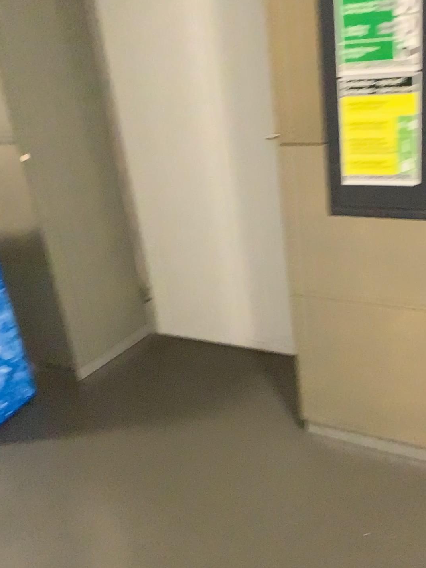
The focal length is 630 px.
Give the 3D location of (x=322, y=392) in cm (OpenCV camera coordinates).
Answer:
(39, 39, 224)

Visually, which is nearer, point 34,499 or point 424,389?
point 424,389

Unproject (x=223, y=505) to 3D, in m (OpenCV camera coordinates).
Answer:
(0.03, 0.72, 2.06)

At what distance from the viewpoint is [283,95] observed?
205 centimetres

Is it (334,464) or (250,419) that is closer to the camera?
(334,464)

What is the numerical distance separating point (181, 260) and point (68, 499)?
1221 millimetres

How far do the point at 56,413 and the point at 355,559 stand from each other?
1.41 meters

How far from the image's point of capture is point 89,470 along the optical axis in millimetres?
2318

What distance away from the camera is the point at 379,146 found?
1.76m

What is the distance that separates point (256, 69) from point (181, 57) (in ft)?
1.11

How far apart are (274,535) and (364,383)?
1.89 feet

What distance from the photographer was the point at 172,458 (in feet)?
7.61

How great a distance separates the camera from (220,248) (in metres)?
2.85

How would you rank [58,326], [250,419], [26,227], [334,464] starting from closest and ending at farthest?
1. [334,464]
2. [250,419]
3. [26,227]
4. [58,326]

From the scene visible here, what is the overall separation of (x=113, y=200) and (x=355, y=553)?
1.78 meters

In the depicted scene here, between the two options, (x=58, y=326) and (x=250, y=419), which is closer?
(x=250, y=419)

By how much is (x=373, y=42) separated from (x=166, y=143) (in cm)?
128

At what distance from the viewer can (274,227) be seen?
266 cm

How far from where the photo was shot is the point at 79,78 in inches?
103

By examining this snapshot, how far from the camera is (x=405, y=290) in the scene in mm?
1903

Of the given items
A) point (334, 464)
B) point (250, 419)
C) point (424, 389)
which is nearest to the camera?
point (424, 389)

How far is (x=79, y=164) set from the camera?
8.80 ft

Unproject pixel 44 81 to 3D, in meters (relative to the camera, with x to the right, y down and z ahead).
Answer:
(-0.65, -0.78, 2.47)
